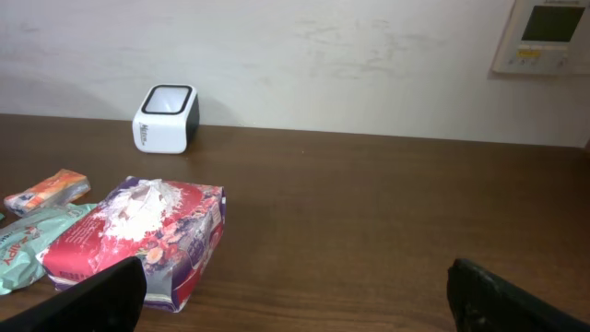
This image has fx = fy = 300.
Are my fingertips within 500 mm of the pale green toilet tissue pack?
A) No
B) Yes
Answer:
B) Yes
